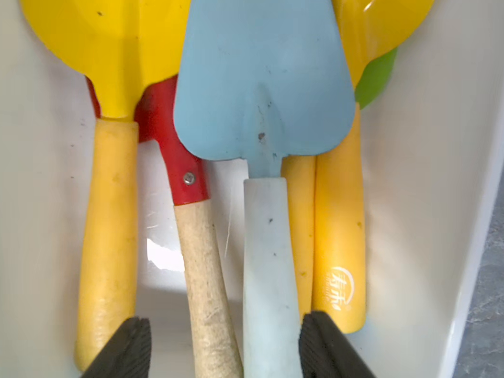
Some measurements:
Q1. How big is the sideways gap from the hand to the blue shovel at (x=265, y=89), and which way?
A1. Right 1.5 centimeters

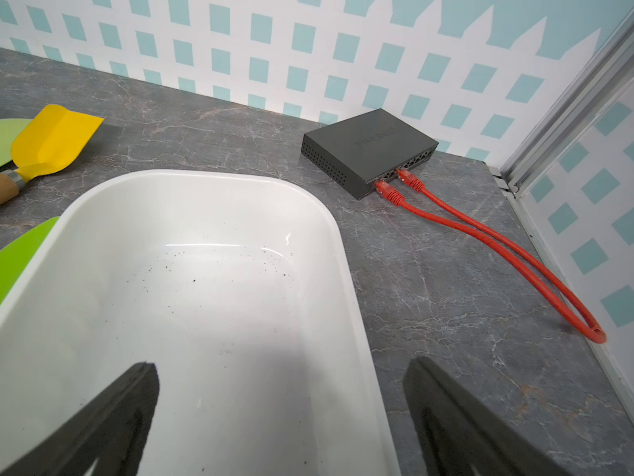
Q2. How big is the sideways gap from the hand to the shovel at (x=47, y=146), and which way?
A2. Left 24.5 centimeters

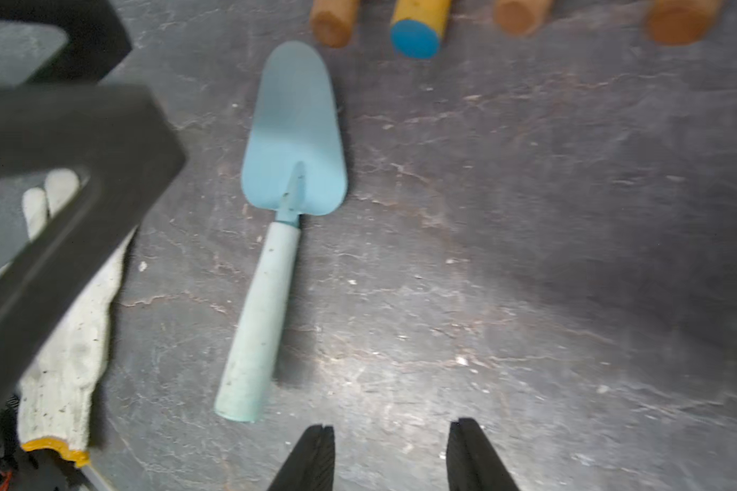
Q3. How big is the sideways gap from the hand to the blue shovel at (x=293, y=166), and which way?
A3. Left 6.0 centimeters

